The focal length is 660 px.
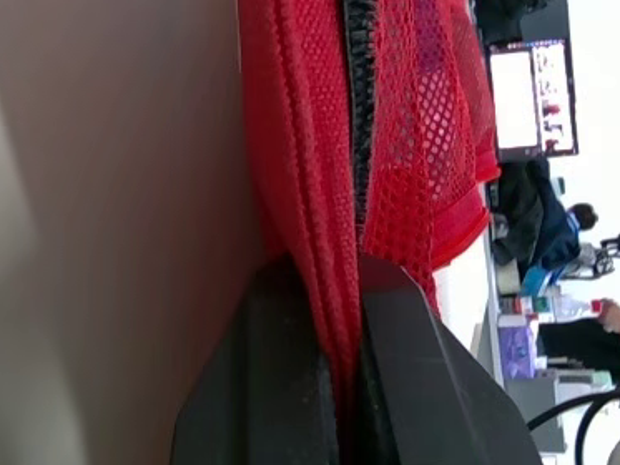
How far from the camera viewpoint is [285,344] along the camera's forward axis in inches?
2.58

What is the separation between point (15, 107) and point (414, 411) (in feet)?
0.19

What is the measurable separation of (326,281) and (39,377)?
0.119ft

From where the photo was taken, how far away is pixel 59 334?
0.08 metres

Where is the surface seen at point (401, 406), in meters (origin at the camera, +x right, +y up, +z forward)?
(0.008, -0.016, 0.062)

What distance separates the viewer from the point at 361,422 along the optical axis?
0.217ft

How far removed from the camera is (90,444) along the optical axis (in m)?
0.08

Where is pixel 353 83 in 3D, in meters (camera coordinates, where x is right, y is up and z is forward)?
(0.005, 0.018, 0.081)

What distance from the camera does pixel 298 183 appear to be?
6.7cm

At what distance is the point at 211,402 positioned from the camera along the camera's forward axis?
62mm

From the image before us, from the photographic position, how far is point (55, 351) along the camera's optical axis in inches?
3.04

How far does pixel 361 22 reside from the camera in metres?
0.08

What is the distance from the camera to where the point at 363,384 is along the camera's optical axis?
6.6 centimetres

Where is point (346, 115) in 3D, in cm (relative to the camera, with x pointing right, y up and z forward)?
(0.4, 1.3, 7.5)

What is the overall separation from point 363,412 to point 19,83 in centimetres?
5.8

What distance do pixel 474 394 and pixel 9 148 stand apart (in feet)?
0.20
